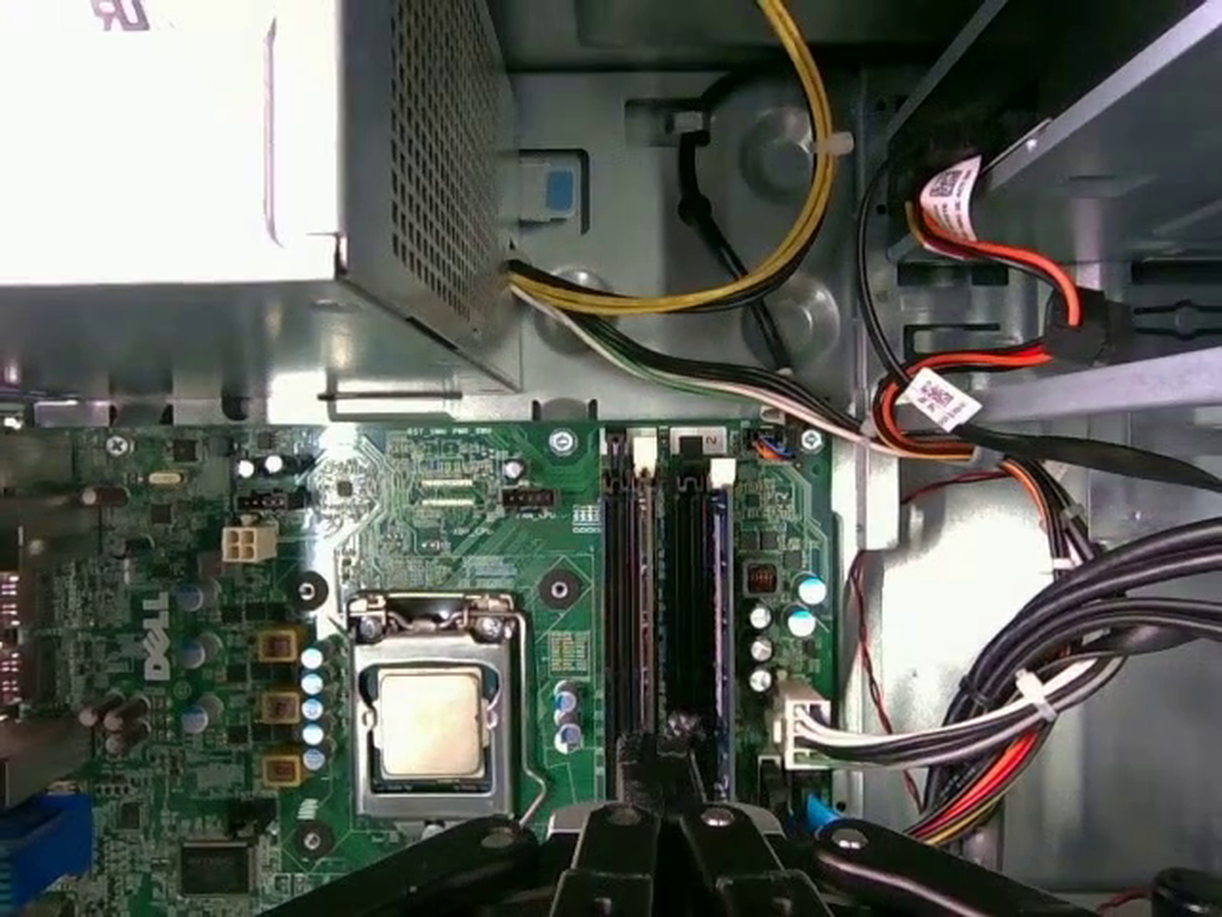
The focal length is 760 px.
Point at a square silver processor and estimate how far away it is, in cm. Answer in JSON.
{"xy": [430, 734], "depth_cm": 21.8}
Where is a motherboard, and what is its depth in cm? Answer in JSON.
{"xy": [325, 644], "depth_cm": 22.1}
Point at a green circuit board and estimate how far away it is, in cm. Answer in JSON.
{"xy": [405, 511], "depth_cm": 22.3}
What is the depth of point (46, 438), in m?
0.215
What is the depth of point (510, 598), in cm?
22.0
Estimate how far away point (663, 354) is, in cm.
21.8
